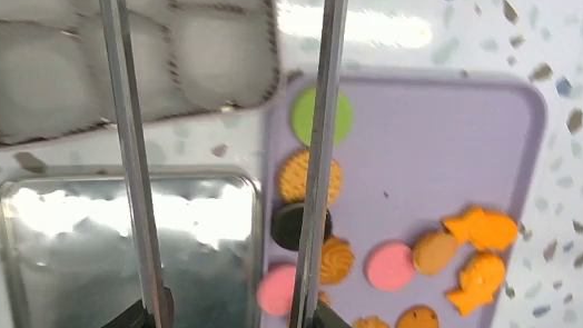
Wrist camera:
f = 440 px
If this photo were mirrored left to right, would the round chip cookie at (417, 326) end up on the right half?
No.
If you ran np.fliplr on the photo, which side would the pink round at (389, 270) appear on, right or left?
Left.
